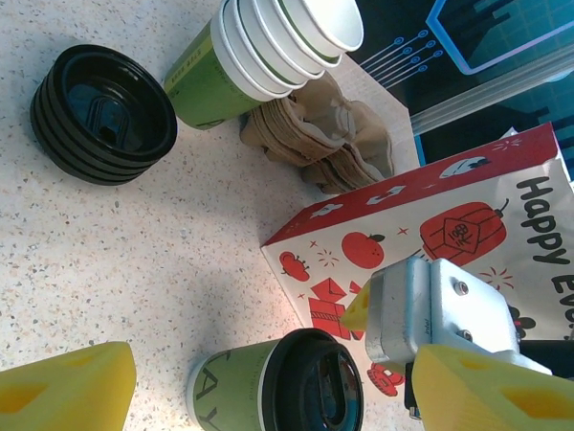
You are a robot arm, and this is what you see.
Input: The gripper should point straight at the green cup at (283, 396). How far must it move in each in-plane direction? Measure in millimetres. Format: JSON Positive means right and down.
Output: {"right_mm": 7, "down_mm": 118}
